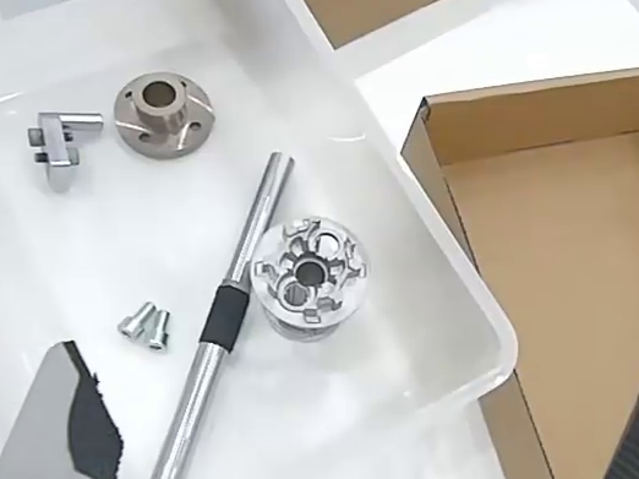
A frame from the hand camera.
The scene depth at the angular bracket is 32 cm.
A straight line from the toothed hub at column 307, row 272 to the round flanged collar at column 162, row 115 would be 13 cm long.
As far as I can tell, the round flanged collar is 33 cm from the camera.
